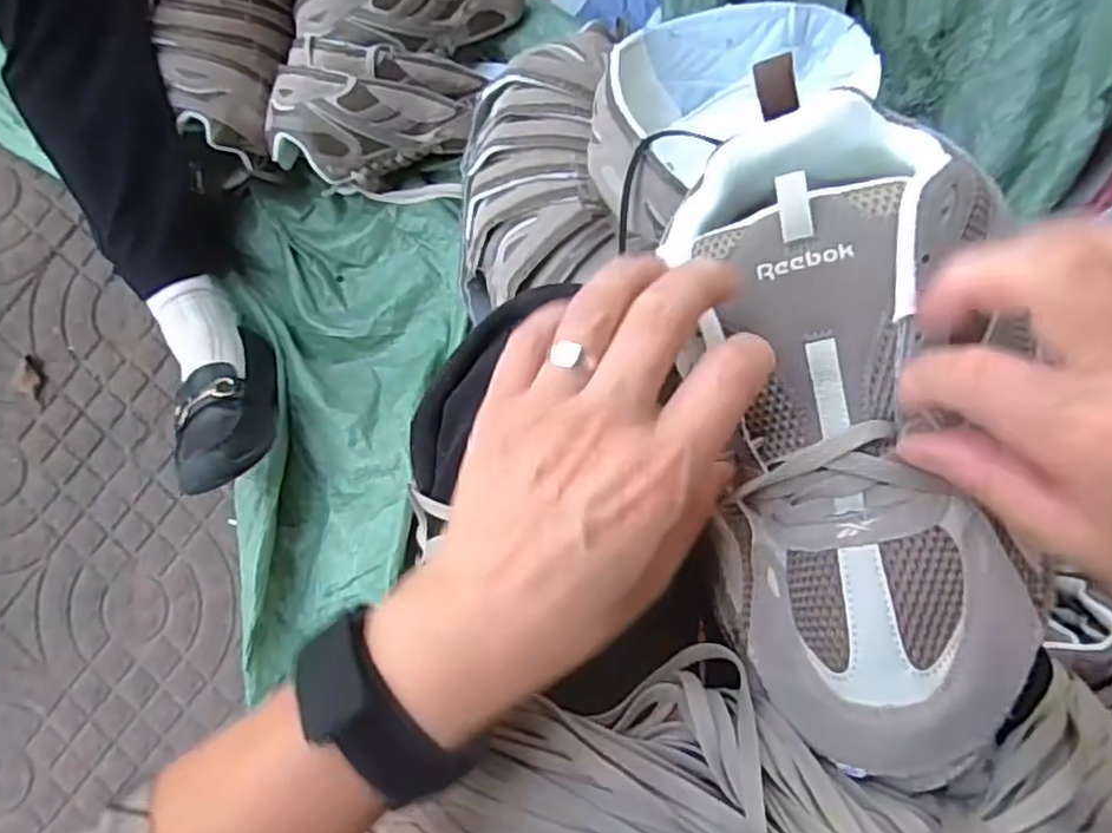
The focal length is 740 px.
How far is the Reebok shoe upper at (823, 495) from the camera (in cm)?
28.4
